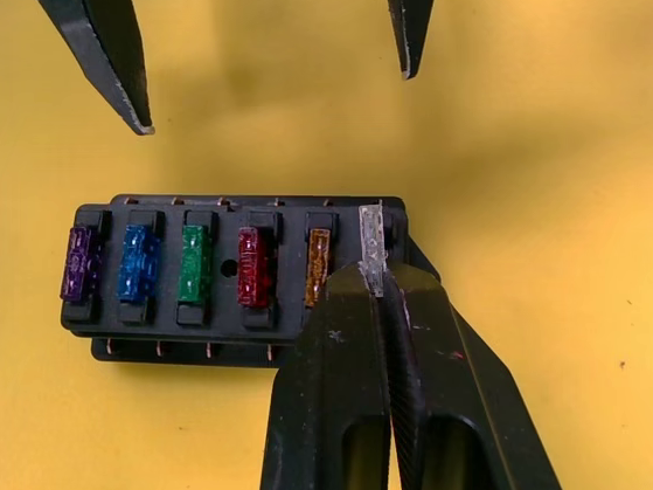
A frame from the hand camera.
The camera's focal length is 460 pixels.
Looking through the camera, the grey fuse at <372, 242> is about 102 mm away.
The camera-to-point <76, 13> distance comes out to 110 mm.
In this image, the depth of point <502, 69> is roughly 152 mm.
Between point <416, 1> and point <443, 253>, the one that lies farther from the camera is point <443, 253>.
